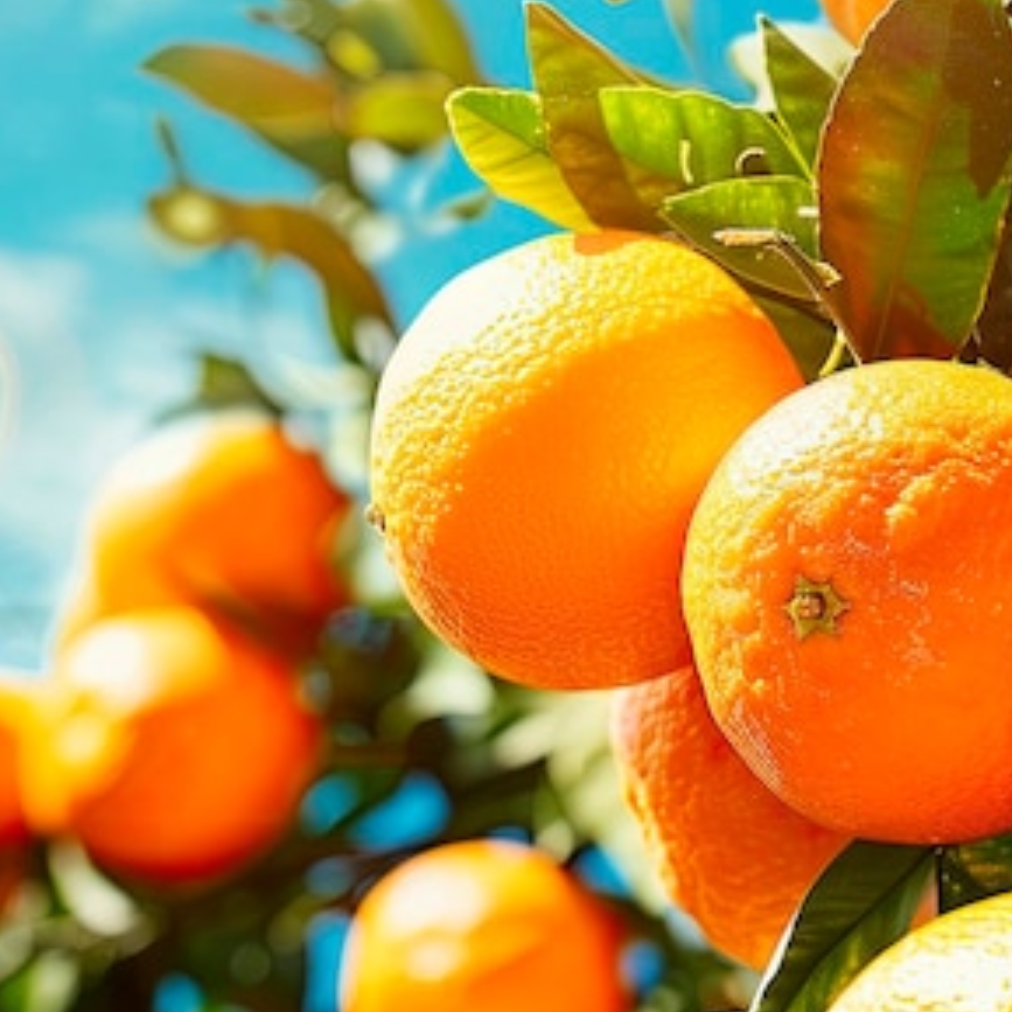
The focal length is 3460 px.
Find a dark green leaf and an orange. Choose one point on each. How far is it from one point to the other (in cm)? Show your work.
Dark green leaf: at (922, 166), depth ≈ 55.8 cm
Orange: at (908, 600), depth ≈ 51.3 cm
Offset in the image plane ≈ 6.6 cm
Depth offset = 55.8 - 51.3 = 4.5 cm
Total distance = sqrt(offset in the image plane^2 + depth offset^2) = sqrt(6.6^2 + 4.5^2) = 8.0 cm
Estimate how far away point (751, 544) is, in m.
0.52
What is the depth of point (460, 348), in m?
0.57
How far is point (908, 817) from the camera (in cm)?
52.5
